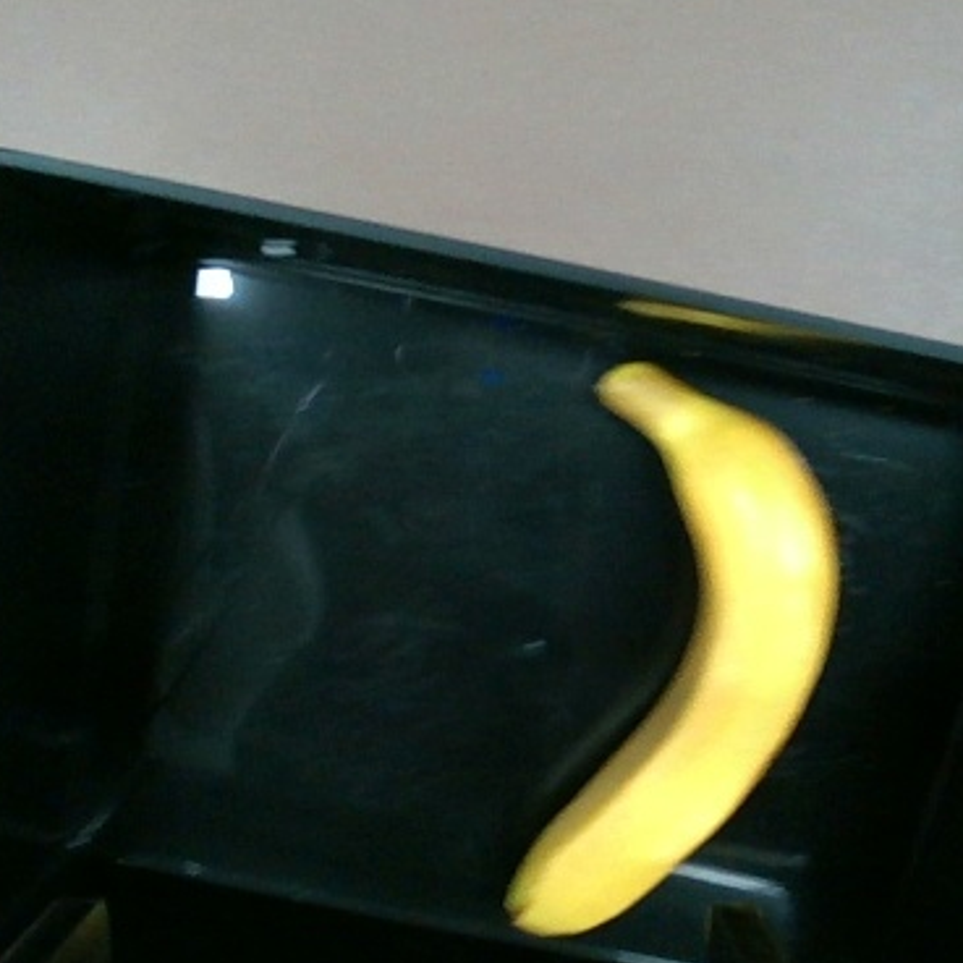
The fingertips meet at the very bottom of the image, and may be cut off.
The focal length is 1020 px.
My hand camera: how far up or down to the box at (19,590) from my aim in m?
Up by 0.046 m
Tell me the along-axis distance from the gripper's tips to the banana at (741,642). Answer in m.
0.140 m
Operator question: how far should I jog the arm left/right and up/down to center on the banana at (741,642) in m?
Right by 0.090 m / up by 0.030 m
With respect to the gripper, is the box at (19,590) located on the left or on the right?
Left
